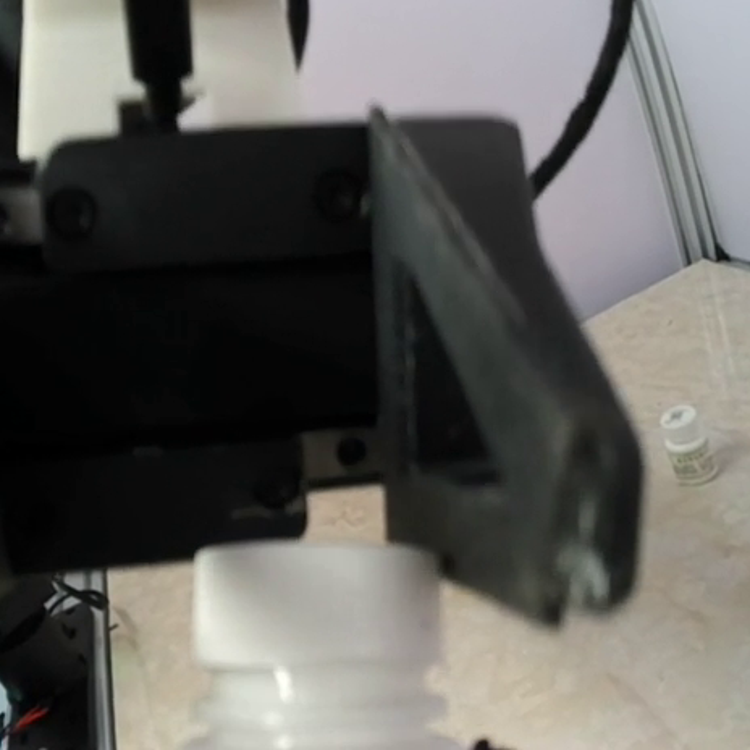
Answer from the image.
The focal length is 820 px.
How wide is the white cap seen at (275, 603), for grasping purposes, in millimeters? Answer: 12 mm
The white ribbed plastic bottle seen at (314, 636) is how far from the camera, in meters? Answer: 0.08 m
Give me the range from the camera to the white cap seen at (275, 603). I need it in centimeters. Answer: 8 cm
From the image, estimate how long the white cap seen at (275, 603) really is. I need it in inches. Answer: 1 in
